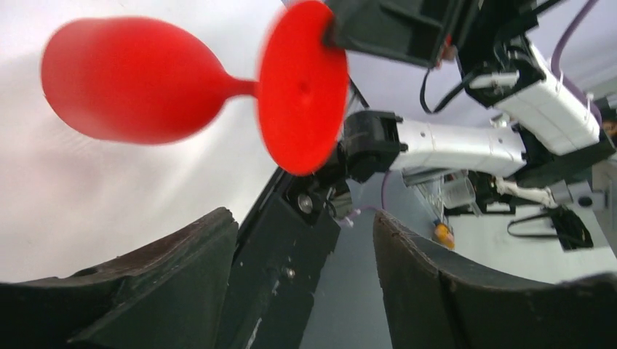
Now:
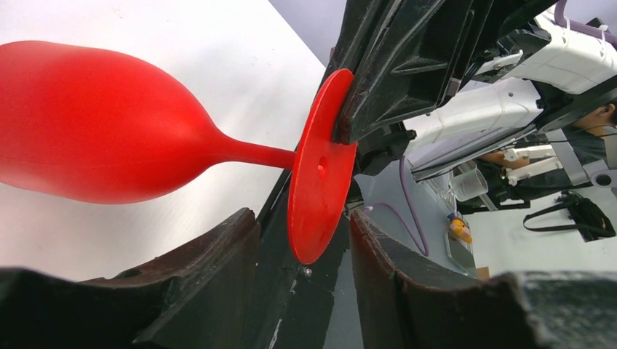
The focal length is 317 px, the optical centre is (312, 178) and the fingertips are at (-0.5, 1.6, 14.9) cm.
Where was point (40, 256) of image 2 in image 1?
[26, 251]
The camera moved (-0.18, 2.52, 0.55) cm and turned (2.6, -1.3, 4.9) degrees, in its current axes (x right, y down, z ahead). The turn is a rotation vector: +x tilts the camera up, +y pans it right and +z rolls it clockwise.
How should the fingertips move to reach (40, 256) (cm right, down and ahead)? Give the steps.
Same point in image 1: (26, 251)
Lens distortion: small
With the camera's turn undone = (26, 251) rotated by (-2.6, 1.3, -4.9) degrees = (43, 289)
Disparity in y = 289 - 256 = 33 px
Pixels from centre = 289 - 178 = 111 px
Depth = (focal length * move down - pixels from centre * move ahead) / disparity = (317 * 2.52 - 111 * 0.55) / 33 = (798.84 - 61.05) / 33 = 737.79 / 33 = 22.4 cm
Right of the camera: about -19.6 cm
Down from the camera: about 5.6 cm
Offset = (right, down, depth) - fingertips = (-19.6, 5.6, 22.4) - (-0.5, 1.6, 14.9) = (-19.1, 4.0, 7.5) cm
Is that point where the fingertips would close? no
